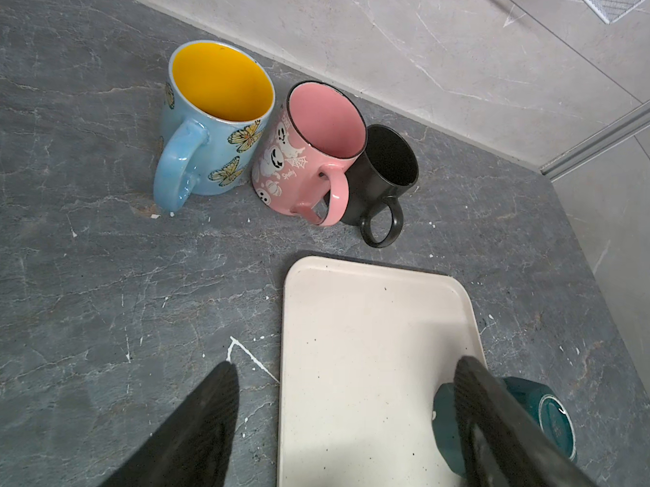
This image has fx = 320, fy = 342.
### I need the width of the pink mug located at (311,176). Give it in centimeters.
8.1

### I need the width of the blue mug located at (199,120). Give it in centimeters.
8.3

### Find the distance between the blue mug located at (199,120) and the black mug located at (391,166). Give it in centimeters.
23.5

